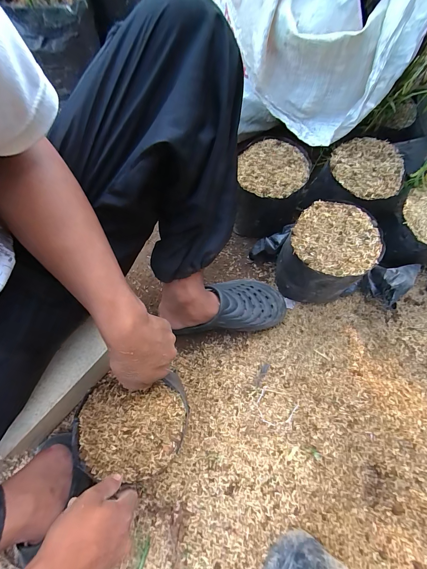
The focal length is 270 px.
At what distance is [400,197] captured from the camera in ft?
1.911

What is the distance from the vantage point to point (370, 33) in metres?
0.473

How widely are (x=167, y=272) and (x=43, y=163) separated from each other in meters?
0.234

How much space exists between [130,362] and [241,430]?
28.4 centimetres

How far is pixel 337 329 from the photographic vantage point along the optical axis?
61.6cm

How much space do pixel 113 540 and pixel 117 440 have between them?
0.335ft

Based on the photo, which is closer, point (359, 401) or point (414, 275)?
point (359, 401)

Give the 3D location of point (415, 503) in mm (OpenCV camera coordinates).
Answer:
(382, 414, 505)

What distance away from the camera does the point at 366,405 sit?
0.482 m

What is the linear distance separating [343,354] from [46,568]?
0.547 m

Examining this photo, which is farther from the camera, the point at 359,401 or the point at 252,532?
the point at 359,401

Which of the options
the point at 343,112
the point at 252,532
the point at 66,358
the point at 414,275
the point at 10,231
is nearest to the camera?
the point at 10,231

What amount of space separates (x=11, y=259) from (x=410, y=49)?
799 mm

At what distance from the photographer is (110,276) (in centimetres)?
29.5

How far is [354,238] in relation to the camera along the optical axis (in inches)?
19.40

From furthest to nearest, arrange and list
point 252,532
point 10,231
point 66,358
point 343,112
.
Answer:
1. point 343,112
2. point 66,358
3. point 252,532
4. point 10,231

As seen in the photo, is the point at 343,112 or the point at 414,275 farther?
the point at 343,112

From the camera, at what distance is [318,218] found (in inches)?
19.98

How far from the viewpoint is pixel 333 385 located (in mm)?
519

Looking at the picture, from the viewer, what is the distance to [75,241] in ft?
0.908

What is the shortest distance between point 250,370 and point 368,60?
65.3cm

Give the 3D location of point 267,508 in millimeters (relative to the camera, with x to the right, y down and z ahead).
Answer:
(82, 343, 408)

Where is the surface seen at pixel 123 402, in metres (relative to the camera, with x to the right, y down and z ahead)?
(-0.128, 0.169, 0.381)
